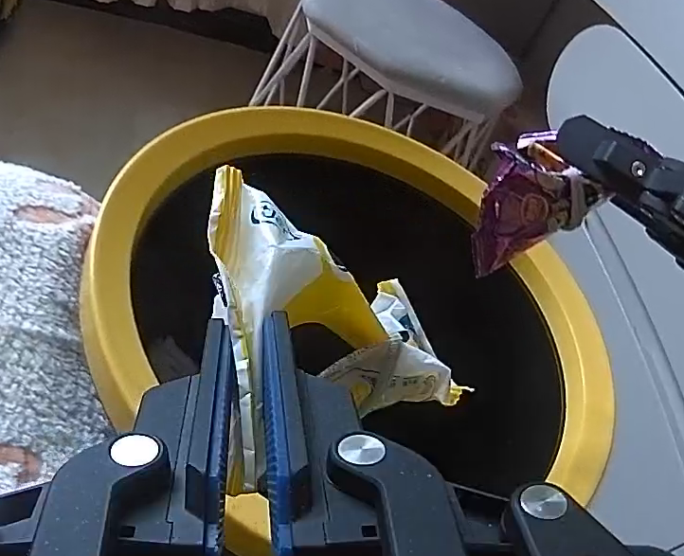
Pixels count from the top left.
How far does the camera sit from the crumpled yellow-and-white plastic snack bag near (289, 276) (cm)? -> 12.6
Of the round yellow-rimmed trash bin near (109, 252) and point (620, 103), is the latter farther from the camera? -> yes
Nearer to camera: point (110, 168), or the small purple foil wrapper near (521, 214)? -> small purple foil wrapper near (521, 214)
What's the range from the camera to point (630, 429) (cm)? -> 51.8
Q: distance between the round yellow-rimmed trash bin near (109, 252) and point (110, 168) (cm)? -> 82.7
